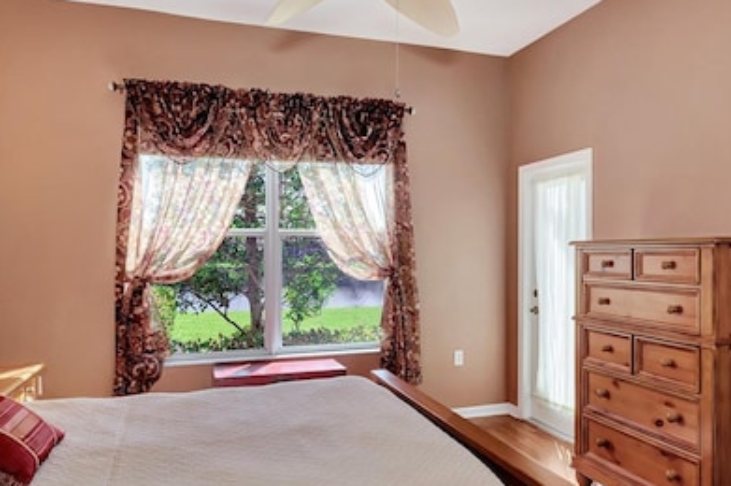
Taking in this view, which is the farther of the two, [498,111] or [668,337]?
[498,111]

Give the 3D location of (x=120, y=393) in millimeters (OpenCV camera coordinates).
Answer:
(-1549, 959, 3877)

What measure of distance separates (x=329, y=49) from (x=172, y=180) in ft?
4.78

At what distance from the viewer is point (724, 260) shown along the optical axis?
2.35 metres

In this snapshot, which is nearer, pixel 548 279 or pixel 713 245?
pixel 713 245

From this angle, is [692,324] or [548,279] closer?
[692,324]

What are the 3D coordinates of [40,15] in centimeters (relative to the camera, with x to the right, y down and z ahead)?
(-201, -141, 383)

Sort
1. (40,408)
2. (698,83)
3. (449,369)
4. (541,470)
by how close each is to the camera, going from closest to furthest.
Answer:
(541,470) < (40,408) < (698,83) < (449,369)

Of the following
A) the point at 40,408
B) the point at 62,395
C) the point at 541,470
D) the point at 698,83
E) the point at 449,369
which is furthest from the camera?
the point at 449,369

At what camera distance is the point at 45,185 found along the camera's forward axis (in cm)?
386

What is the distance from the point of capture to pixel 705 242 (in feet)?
7.76

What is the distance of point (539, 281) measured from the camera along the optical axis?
4.46m

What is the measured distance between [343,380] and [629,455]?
145 centimetres

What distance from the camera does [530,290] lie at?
4519 millimetres

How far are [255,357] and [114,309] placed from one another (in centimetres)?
97

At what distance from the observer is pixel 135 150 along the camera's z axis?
3926 mm

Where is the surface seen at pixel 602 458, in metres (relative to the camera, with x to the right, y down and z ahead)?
(1.23, 1.11, 2.98)

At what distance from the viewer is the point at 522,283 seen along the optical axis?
179 inches

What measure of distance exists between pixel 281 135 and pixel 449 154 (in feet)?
4.32

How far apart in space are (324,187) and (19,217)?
6.30 feet

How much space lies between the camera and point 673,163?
3.14 metres

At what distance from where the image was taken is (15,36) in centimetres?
380

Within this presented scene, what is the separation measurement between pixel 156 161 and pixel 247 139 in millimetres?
612
